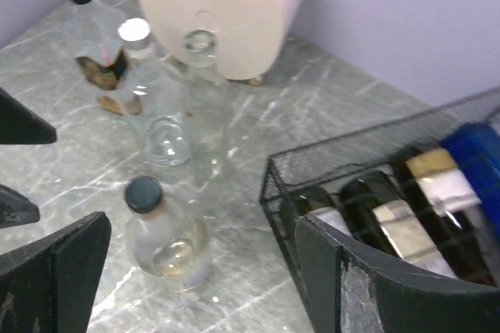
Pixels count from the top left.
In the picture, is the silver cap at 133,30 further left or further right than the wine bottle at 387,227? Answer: left
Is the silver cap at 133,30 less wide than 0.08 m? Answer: yep
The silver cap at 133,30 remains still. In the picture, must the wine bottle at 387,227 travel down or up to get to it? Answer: up
